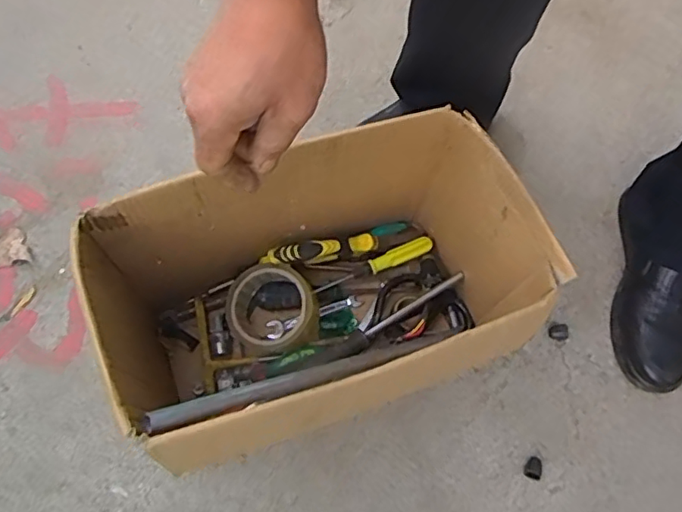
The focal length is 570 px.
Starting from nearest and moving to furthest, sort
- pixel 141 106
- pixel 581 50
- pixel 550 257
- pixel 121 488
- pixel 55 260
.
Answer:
pixel 550 257 → pixel 121 488 → pixel 55 260 → pixel 141 106 → pixel 581 50

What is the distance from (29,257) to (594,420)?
27.61 inches

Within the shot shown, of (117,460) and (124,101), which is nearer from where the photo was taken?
(117,460)

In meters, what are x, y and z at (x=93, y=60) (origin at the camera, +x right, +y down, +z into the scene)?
(-0.352, -0.278, 0.813)

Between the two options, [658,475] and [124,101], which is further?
[124,101]

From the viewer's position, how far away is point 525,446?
0.642 metres

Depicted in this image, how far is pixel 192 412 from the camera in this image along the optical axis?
0.432 metres

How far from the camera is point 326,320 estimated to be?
2.179 ft

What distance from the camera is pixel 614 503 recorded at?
0.635m

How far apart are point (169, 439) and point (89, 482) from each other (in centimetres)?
28.3

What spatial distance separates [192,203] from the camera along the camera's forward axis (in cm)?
50.8

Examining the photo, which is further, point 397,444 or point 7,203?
point 7,203

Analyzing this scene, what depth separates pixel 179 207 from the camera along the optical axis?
0.505 metres

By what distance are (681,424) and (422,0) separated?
55.8cm

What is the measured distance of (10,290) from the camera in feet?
2.262

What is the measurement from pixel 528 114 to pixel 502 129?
50 millimetres

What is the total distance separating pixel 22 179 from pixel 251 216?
375 millimetres

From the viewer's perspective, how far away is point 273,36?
0.301 m

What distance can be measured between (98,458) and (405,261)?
0.405m

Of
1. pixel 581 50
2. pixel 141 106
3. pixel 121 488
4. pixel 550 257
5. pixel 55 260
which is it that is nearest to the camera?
pixel 550 257

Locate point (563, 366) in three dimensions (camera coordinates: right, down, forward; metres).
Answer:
(0.265, 0.132, 0.680)

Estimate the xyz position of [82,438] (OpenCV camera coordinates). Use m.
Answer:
(-0.284, 0.200, 0.627)

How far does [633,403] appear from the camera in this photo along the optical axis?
0.666m
